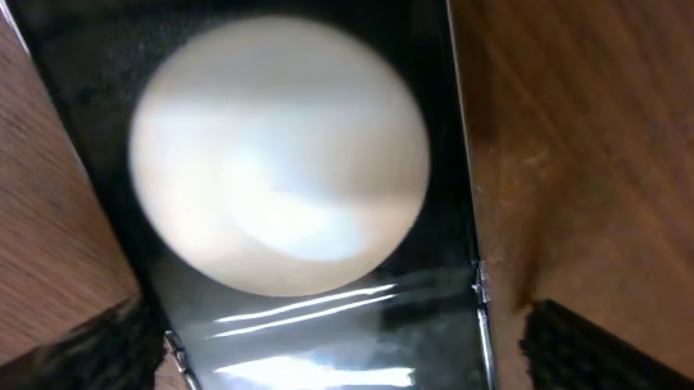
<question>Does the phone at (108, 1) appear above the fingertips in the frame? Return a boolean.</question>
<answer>true</answer>
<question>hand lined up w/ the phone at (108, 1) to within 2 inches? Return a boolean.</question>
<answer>false</answer>
